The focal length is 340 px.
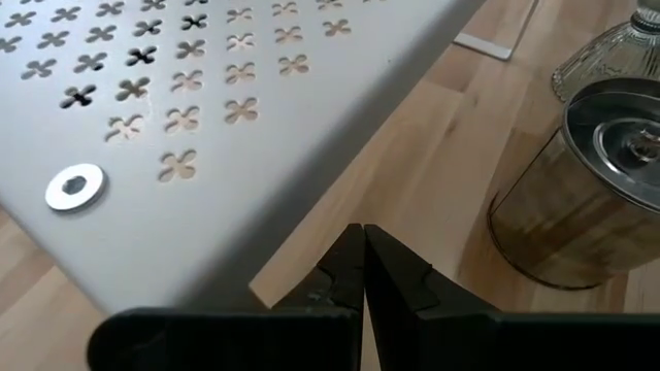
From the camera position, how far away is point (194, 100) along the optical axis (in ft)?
0.258

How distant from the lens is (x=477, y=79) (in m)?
0.292

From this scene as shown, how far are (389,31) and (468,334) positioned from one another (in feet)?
0.246

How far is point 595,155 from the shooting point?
136mm

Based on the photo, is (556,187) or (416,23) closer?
(416,23)

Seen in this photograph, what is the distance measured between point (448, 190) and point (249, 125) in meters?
0.189

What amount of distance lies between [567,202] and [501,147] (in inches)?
4.40

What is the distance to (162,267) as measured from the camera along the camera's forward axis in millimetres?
61

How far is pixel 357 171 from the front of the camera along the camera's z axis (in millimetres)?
246

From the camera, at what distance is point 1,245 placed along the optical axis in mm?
227

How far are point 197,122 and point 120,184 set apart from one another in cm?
2.1

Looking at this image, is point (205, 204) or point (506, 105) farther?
point (506, 105)

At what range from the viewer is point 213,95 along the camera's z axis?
7.9 cm

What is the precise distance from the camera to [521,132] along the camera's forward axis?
10.18 inches

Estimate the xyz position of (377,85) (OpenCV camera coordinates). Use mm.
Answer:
(11, -25, 80)

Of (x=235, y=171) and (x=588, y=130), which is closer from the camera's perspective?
(x=235, y=171)

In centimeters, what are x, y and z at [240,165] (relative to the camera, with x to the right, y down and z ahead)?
(-1.9, -0.5, 7.0)

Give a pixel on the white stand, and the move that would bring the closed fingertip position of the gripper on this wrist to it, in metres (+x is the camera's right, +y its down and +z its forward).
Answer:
[206, 113], offset (-0.039, -0.036, -0.033)
